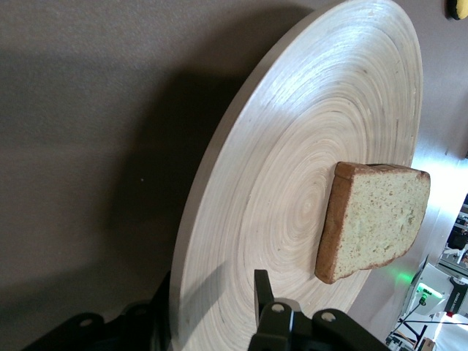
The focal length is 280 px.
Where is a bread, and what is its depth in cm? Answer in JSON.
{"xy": [377, 202], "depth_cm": 27.1}
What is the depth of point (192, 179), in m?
0.162
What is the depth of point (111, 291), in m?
0.147
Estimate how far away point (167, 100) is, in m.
0.136
